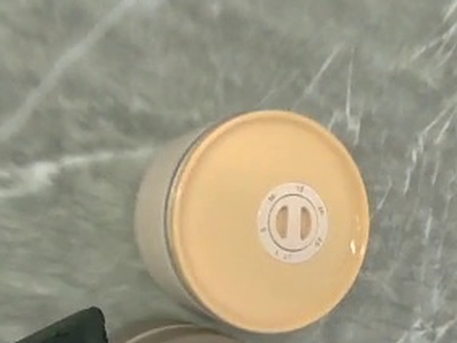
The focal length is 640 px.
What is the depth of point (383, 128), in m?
0.453
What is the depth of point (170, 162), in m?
0.327
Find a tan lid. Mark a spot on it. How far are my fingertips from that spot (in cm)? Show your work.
Where the fingertips would meet: pixel (283, 326), depth ~ 14.9 cm
Tan lid: pixel (270, 206), depth ~ 32.8 cm
Ahead = object depth - fingertip depth = 32.8 - 14.9 = 17.9 cm
Right of the fingertips ~ -1.3 cm
Down from the fingertips ~ -3.9 cm
Straight-line distance = sqrt(ahead**2 + right**2 + down**2) = sqrt(17.9**2 + (-1.3)**2 + (-3.9)**2) = 18.4 cm
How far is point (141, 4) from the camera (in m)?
0.359
